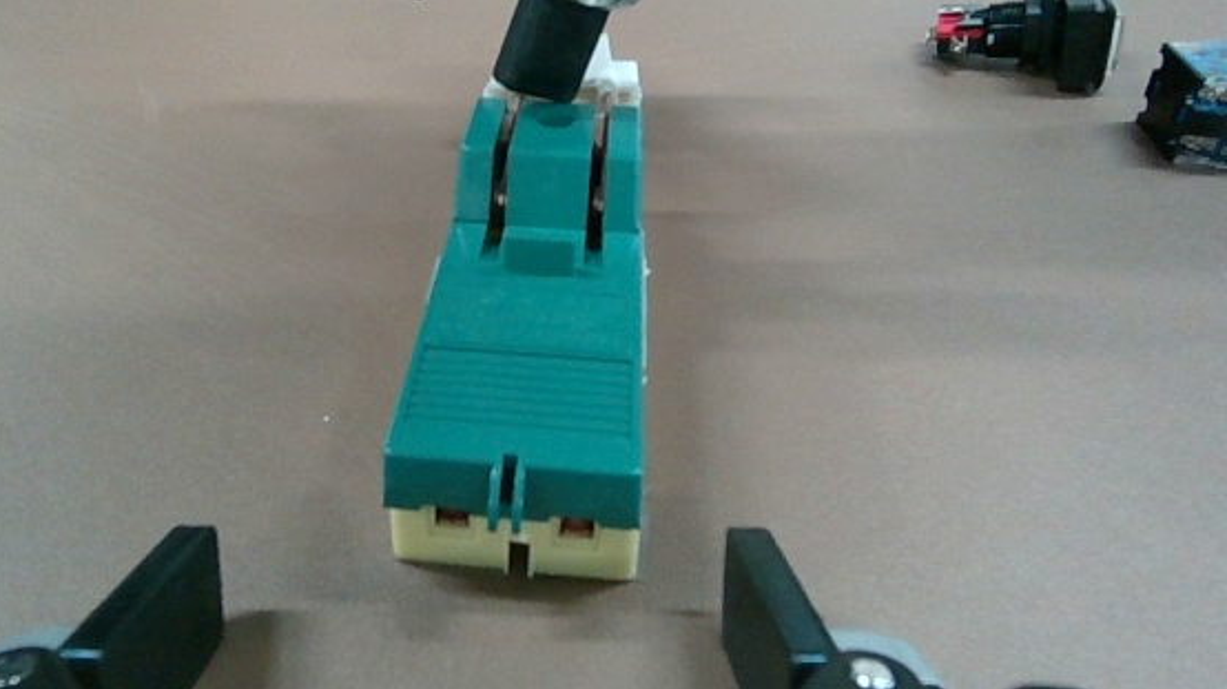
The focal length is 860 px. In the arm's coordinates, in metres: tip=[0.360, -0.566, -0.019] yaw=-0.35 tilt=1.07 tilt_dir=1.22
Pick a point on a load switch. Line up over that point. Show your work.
Load switch: at (532, 357)
Going straight down, the gripper lands at: (471, 580)
Offset right in the picture ≈ 0.012 m
Offset up in the picture ≈ 0.022 m
Picture right, in the arm's axes = (cos(yaw), sin(yaw)) = (cos(-0.35), sin(-0.35)) = (0.939, -0.343)
Picture up, in the arm's axes = (-sin(yaw), cos(yaw)) = (0.343, 0.939)
Move = offset right × picture right + offset up × picture up = 0.012 × (0.939, -0.343) + 0.022 × (0.343, 0.939) = (0.019, 0.017) m
Target = tip + move = (0.360, -0.566) + (0.019, 0.017) = (0.379, -0.549) m
Length of the move = √(0.019² + 0.017²) = 0.025 m
Lined up before moving (within 0.02 m)? 0.025 ≥ 0.02, so no
